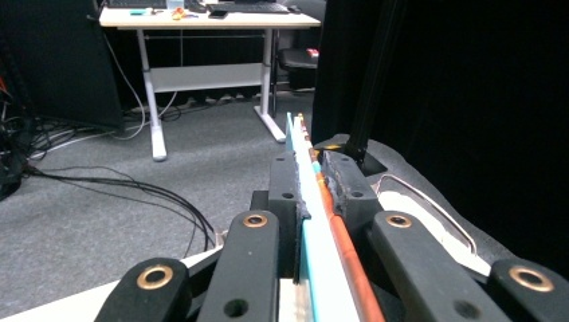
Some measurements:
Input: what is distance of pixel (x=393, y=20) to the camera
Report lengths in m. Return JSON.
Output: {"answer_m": 1.33}
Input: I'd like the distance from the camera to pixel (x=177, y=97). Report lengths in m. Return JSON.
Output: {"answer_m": 2.07}
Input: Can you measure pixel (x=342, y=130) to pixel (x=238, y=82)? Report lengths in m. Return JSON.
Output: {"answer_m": 0.80}
